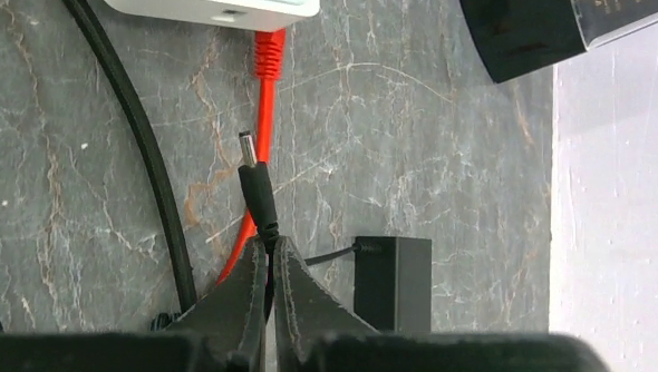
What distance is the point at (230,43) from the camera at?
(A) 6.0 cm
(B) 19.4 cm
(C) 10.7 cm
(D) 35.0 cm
(B)
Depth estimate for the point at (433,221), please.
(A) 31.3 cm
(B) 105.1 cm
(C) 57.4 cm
(A)
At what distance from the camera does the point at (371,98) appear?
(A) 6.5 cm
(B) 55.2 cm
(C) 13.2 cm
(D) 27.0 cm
(D)
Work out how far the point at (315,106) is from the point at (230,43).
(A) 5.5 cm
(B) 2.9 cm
(A)
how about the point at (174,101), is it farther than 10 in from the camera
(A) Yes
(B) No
(B)
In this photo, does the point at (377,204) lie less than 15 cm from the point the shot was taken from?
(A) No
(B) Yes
(A)
